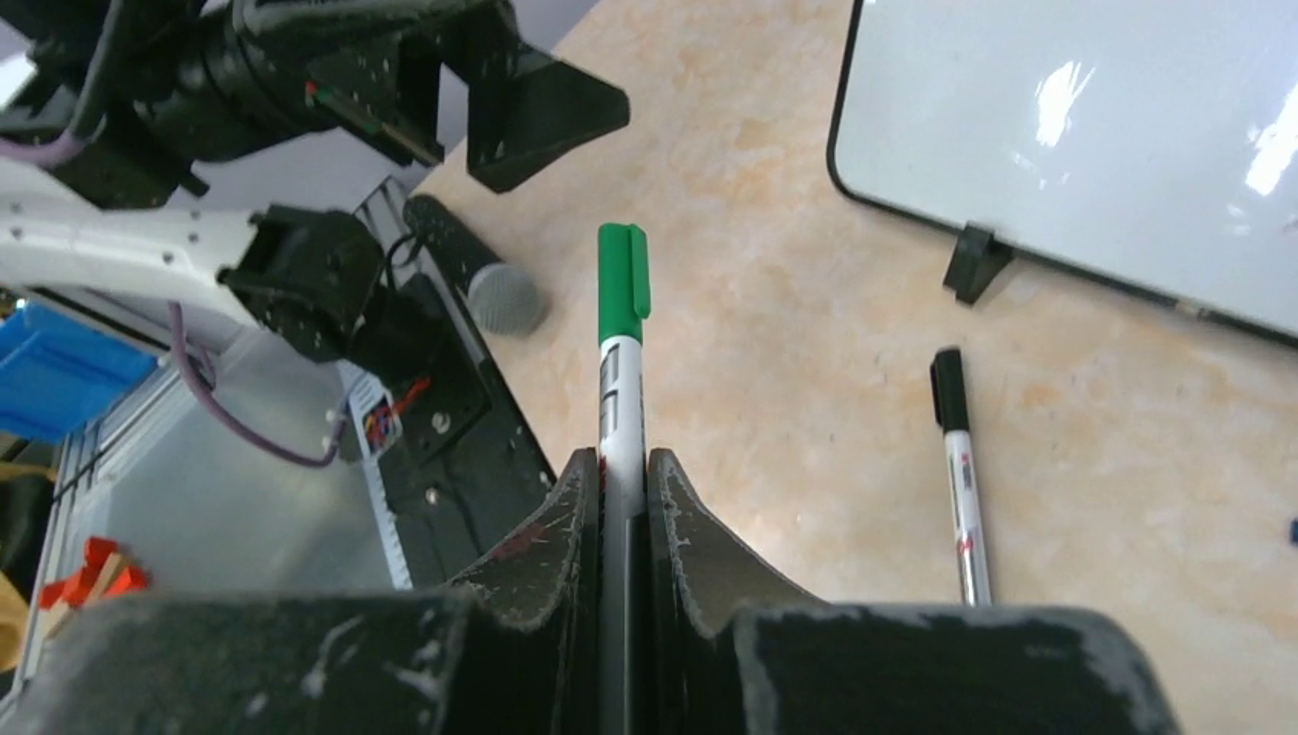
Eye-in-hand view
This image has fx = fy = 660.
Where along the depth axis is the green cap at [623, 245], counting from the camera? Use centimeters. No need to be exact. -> Estimated at 17 cm.
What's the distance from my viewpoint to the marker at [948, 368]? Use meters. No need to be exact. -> The camera is 0.30 m from the marker at [948, 368].
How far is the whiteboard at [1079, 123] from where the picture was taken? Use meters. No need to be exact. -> Roughly 0.26 m from the viewpoint.
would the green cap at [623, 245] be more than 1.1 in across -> No
